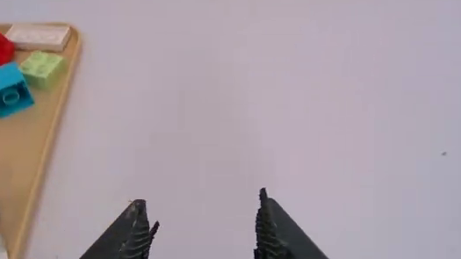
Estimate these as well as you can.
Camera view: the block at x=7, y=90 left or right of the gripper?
Left.
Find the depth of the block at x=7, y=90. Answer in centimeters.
Approximately 28.9cm.
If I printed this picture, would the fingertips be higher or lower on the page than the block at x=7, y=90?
Lower.
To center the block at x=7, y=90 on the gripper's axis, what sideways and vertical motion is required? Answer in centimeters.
16.3cm to the left, 5.2cm down.
